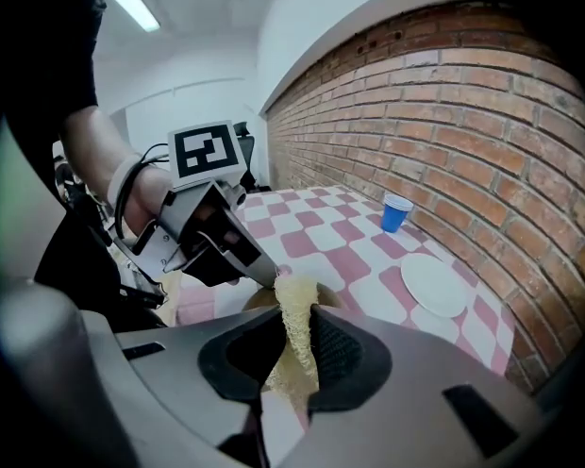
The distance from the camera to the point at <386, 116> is 14 in.
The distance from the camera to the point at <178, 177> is 4 in.
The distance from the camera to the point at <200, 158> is 4 in.
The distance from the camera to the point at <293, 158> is 49 in.
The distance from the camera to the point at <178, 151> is 4 in.
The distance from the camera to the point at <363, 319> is 3 in.
